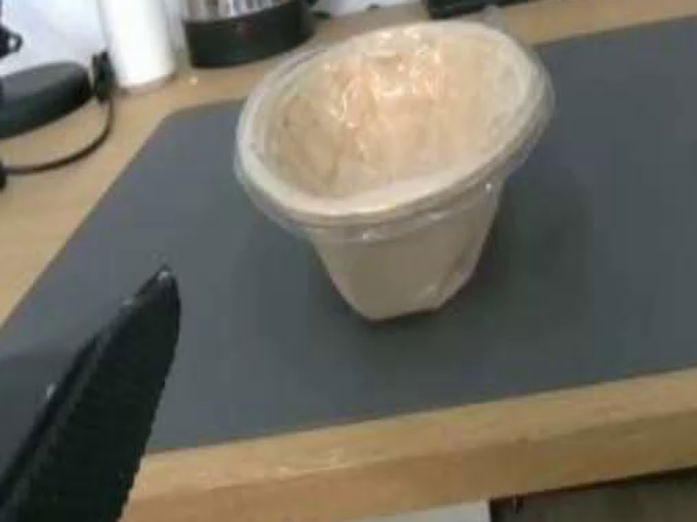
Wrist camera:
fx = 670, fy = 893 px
- How far is pixel (395,224) from me, looking through this camera in cm?
- 24.0 centimetres
- How far off is pixel (406,61) from pixel (395,224) in cm?
- 18.3 centimetres
- Which one is deeper in the image, pixel (553,302) or pixel (81,250)?
- pixel (81,250)
